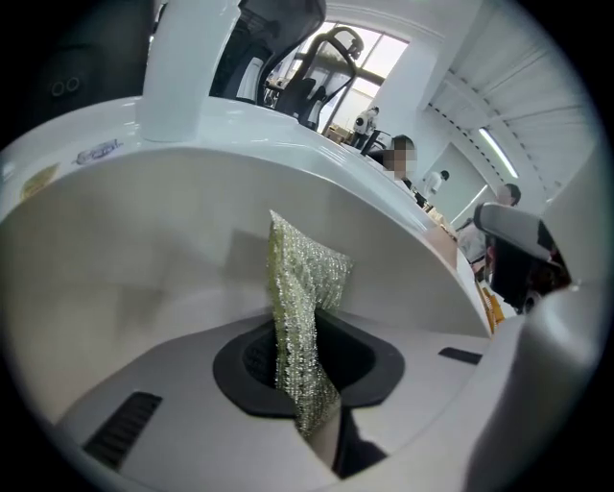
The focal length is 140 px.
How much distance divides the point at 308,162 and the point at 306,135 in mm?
79

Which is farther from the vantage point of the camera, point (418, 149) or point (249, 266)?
point (418, 149)

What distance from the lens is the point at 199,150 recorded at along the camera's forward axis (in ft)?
0.26

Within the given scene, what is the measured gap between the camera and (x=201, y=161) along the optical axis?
0.270 ft

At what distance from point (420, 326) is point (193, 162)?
8.58 inches

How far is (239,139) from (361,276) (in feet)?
0.59

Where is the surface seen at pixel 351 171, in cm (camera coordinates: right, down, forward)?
(7.6, -11.5, 21.6)

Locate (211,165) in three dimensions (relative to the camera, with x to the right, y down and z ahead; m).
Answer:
(-0.067, -0.055, 0.087)

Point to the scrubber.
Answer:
(298, 289)

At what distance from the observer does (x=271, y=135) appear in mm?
171

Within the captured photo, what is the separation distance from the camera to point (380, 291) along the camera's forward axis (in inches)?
4.52

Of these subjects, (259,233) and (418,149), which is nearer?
(259,233)

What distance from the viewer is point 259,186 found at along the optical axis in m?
0.11

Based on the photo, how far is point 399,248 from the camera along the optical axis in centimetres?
11.1

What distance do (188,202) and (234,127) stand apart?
10.9 centimetres

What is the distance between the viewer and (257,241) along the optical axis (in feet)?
0.40

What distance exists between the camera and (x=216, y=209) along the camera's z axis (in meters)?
0.10

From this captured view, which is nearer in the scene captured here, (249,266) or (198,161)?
(198,161)
